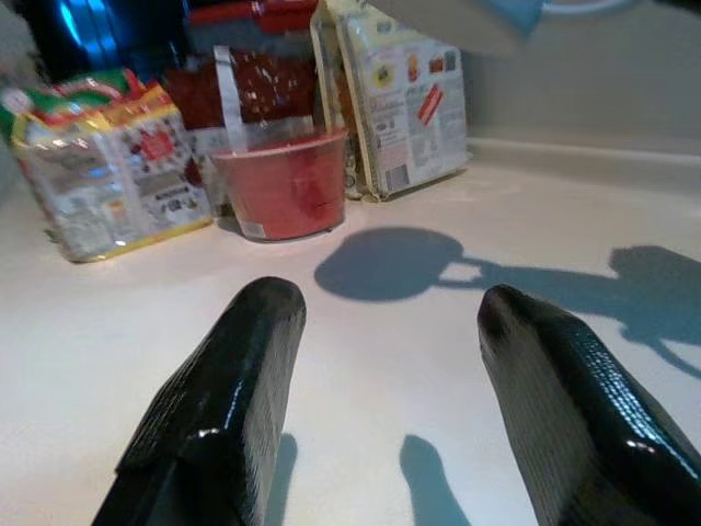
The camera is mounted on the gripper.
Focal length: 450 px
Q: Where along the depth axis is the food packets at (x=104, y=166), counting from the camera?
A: About 40.9 centimeters from the camera.
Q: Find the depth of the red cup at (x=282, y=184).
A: It's 38.6 centimeters away.
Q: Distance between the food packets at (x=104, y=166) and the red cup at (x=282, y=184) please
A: I get 17.0 centimeters.
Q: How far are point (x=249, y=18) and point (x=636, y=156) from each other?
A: Estimated: 42.8 centimeters.
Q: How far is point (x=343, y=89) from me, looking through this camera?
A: Maybe 45.1 centimeters.
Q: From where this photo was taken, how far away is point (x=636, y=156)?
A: Point (x=636, y=156) sits about 38.7 centimeters away.
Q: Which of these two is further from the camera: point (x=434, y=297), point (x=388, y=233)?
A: My answer is point (x=388, y=233).
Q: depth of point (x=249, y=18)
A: It's roughly 50.8 centimeters from the lens.
